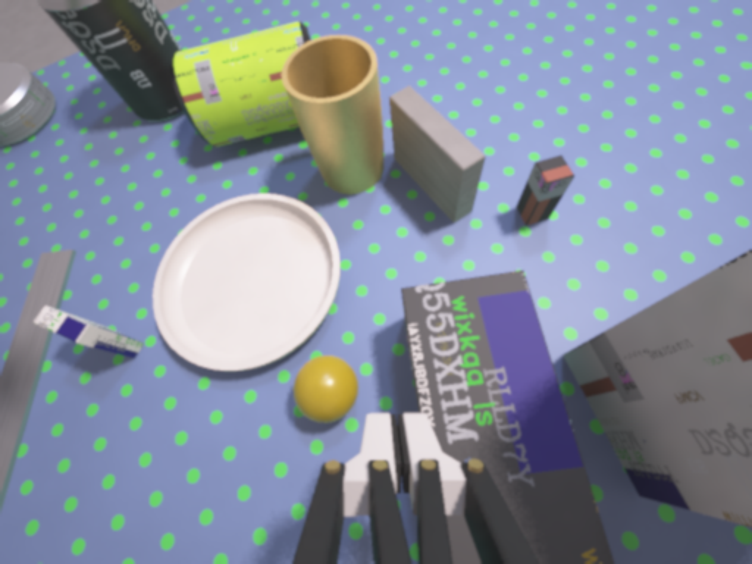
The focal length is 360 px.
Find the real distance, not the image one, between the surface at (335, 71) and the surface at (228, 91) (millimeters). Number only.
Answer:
88
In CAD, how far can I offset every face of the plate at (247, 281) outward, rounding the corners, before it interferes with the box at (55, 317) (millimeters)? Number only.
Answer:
22
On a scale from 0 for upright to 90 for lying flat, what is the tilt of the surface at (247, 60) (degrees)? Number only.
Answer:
66
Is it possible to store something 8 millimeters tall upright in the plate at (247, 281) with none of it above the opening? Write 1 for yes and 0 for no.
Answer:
1
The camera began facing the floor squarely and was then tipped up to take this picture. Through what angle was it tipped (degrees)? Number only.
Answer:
24
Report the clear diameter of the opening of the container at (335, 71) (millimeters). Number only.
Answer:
54
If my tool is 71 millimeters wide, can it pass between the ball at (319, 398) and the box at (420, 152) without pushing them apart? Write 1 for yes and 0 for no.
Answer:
1
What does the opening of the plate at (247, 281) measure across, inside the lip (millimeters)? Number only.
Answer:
130
